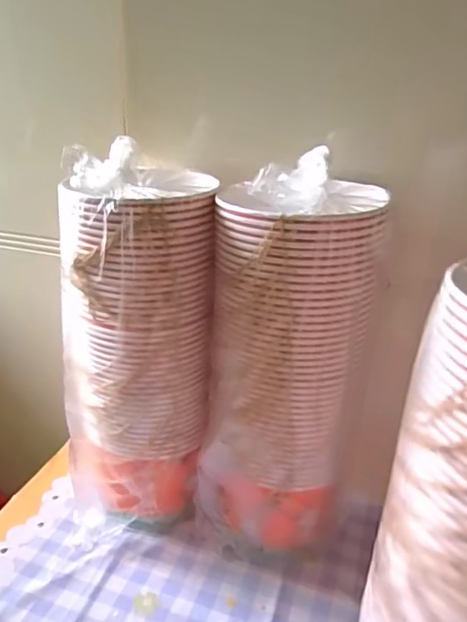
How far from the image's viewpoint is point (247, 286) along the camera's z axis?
0.531 meters

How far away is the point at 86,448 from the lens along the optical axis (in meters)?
0.646

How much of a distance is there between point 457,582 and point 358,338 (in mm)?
251

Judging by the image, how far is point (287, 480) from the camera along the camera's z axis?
0.608 meters

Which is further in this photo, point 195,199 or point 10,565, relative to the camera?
point 10,565

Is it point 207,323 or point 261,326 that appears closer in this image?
point 261,326

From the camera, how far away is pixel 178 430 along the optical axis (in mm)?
635

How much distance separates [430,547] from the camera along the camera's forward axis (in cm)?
35.0

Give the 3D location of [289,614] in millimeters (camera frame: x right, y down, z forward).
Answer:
(64, 346, 599)

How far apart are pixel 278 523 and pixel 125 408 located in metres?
0.234

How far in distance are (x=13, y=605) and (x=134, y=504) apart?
0.182 metres

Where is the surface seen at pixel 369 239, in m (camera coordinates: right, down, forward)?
(0.119, -0.062, 0.513)

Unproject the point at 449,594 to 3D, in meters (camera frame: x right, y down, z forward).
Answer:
(0.136, 0.180, 0.343)

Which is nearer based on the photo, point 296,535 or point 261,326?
point 261,326

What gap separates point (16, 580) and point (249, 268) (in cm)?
46.7

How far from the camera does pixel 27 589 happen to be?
595 mm

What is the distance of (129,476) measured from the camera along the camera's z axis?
63.7cm

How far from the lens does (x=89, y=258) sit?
54.3cm

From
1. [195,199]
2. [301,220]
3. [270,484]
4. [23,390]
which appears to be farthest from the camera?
[23,390]

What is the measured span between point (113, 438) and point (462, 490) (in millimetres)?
405

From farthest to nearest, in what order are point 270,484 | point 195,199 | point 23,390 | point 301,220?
point 23,390 → point 270,484 → point 195,199 → point 301,220

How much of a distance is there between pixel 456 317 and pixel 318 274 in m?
0.199

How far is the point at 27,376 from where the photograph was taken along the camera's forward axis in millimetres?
1219
